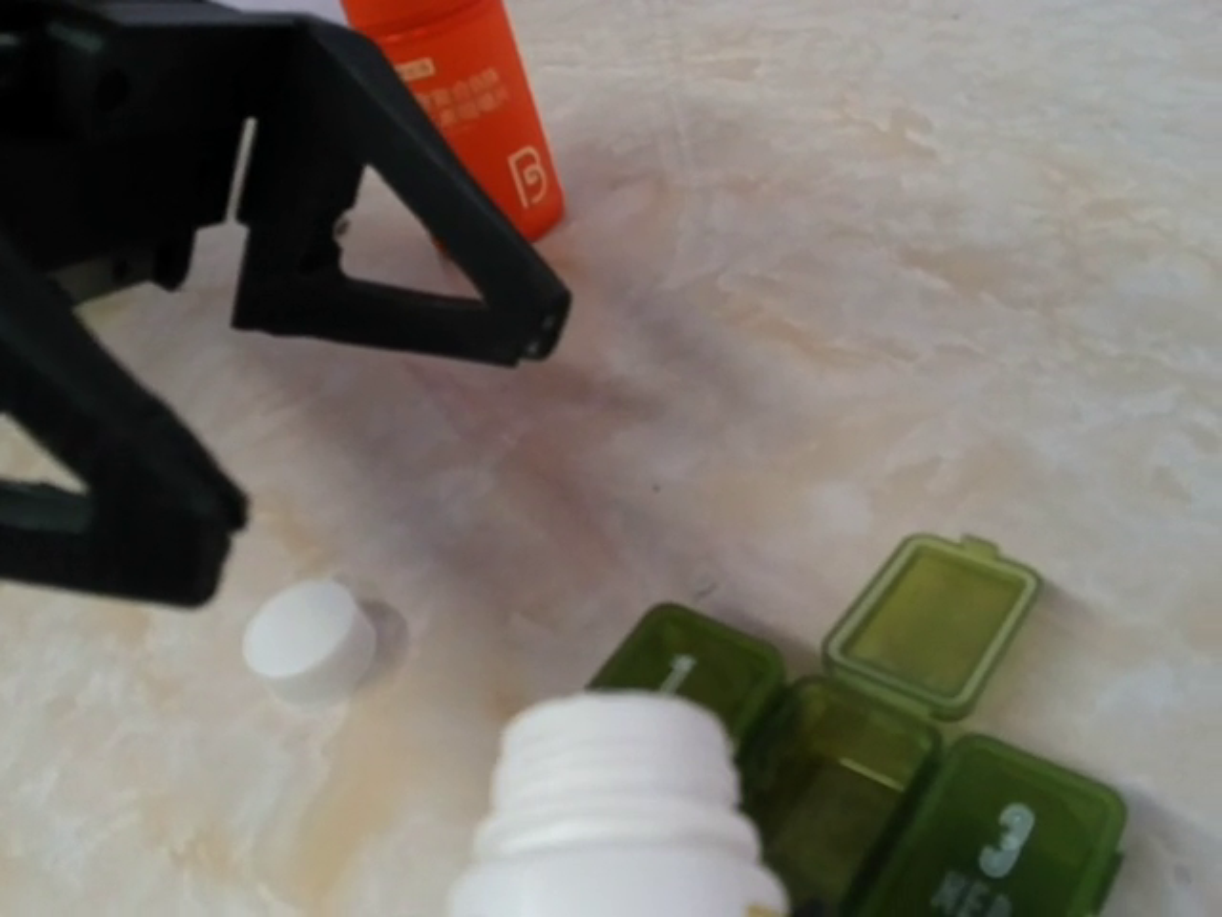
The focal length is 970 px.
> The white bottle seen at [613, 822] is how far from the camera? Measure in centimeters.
about 8 centimeters
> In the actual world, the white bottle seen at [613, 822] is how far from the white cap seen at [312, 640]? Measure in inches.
about 6 inches
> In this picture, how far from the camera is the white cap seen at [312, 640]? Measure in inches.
about 8 inches
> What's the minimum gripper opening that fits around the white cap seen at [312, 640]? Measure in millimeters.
about 27 millimeters
